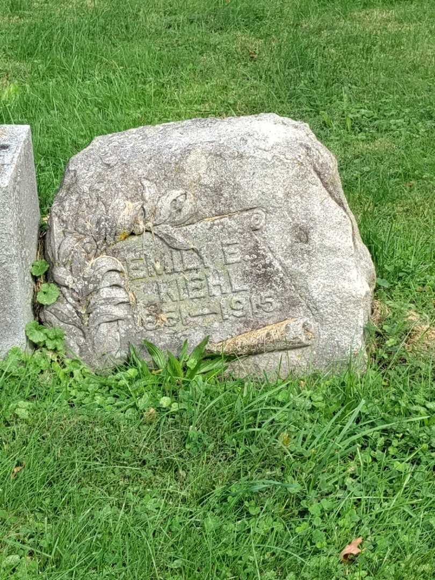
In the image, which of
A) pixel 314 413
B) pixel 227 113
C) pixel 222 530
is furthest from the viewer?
pixel 227 113

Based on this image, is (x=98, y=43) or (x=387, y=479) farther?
(x=98, y=43)

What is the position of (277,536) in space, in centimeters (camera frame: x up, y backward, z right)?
(-88, -270, 21)

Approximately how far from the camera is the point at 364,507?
2.82 metres

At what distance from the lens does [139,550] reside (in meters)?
2.61

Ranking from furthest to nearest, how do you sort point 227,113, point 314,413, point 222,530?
point 227,113
point 314,413
point 222,530

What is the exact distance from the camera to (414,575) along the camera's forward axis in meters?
2.57

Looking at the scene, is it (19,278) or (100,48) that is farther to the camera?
(100,48)

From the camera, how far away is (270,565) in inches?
103

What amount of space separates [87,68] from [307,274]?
3674 mm

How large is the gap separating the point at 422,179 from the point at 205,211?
2417mm

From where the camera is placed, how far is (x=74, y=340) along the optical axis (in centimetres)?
354

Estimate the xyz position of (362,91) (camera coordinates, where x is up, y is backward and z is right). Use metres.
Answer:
(1.62, -6.20, 1.19)

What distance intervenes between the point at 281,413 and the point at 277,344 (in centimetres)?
40

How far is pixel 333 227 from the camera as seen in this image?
133 inches

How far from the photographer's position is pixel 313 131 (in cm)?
580

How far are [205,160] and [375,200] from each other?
6.41 ft

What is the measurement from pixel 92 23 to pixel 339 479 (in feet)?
17.4

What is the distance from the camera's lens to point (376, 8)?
7695 mm

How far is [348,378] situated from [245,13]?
5.13 meters

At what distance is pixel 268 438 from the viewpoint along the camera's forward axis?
9.87 ft

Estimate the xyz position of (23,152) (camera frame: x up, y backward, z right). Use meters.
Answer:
(0.64, -3.52, -0.90)

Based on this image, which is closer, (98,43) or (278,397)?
(278,397)
